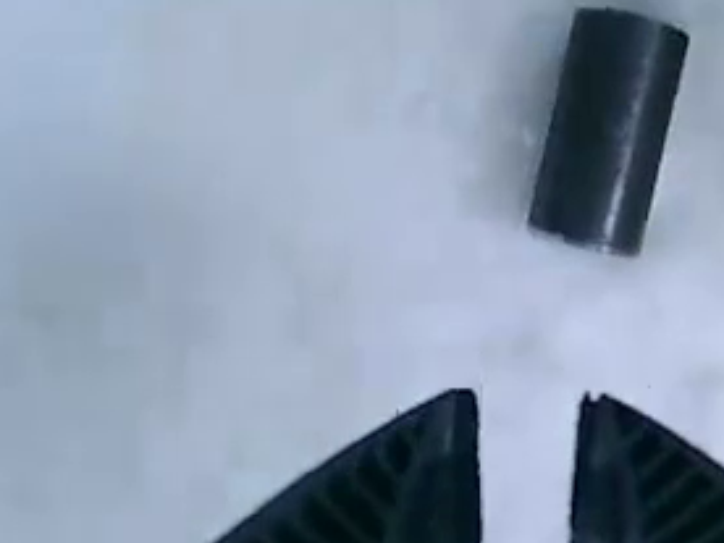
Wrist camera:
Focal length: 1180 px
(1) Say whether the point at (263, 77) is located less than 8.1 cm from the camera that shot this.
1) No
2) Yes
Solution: 1
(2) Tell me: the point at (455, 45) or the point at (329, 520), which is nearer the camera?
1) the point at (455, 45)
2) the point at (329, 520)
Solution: 2
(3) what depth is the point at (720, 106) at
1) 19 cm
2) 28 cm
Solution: 1
